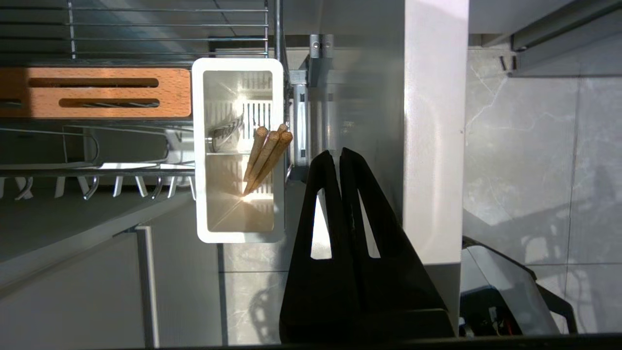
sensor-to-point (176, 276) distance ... 53.1 centimeters
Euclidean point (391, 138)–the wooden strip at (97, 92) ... 30.2 centimeters
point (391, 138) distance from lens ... 11.5 centimeters
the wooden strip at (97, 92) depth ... 29.8 centimeters
